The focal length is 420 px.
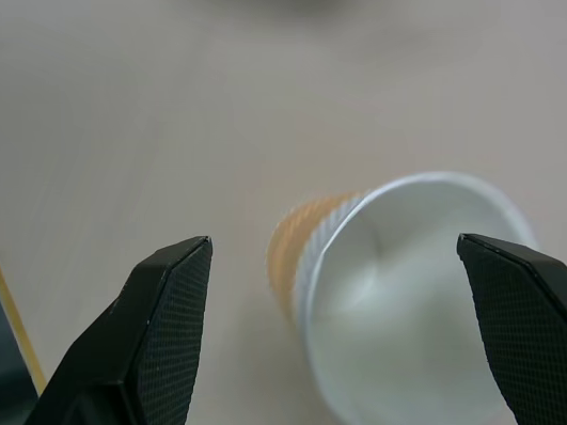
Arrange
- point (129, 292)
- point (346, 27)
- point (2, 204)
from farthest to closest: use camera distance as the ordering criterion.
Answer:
point (346, 27)
point (2, 204)
point (129, 292)

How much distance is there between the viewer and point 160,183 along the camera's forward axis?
18.5 centimetres

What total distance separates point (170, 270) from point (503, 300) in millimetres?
65

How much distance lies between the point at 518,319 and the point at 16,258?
0.594 feet

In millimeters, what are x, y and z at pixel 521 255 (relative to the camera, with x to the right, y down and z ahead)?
(47, 9, 81)

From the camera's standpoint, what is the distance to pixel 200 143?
0.618 feet

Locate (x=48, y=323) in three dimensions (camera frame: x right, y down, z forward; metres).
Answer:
(-0.099, 0.047, 0.179)

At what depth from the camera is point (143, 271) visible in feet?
0.250

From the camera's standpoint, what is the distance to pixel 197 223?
0.626 feet

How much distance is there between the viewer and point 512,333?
80 millimetres

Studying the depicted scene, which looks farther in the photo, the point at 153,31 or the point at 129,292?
the point at 153,31

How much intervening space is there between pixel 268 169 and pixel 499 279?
0.129 metres

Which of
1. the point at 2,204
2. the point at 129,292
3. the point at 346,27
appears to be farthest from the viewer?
the point at 346,27

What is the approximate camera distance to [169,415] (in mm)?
69

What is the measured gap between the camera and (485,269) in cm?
9.1

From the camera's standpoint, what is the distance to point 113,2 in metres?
0.173

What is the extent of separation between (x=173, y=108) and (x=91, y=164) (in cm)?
4.2

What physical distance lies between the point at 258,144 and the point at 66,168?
83 mm

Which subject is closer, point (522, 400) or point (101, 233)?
point (522, 400)

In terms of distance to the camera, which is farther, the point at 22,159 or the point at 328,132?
the point at 328,132

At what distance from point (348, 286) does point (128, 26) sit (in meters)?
0.149

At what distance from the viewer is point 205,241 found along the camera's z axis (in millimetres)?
101

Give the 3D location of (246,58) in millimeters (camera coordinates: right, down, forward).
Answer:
(-17, -70, 190)
